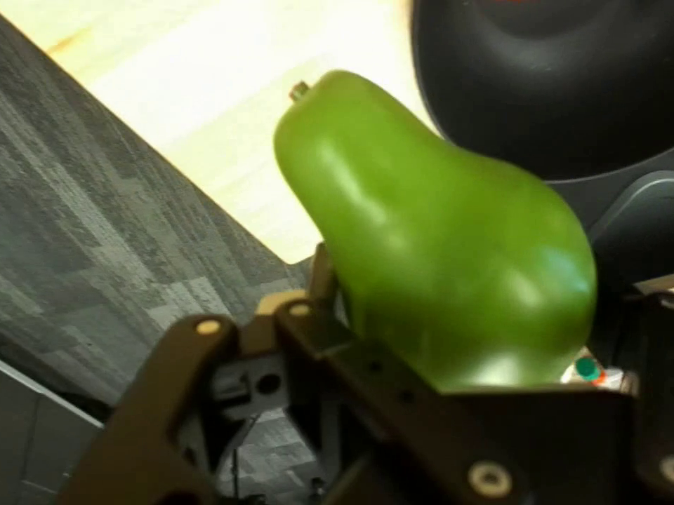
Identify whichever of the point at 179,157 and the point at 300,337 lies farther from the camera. point at 179,157
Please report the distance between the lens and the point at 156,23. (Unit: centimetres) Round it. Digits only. 23
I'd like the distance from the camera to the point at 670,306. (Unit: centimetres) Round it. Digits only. 11
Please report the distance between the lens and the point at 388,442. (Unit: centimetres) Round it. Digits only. 8
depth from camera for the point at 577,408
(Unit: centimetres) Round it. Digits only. 9
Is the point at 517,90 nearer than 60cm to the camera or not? yes
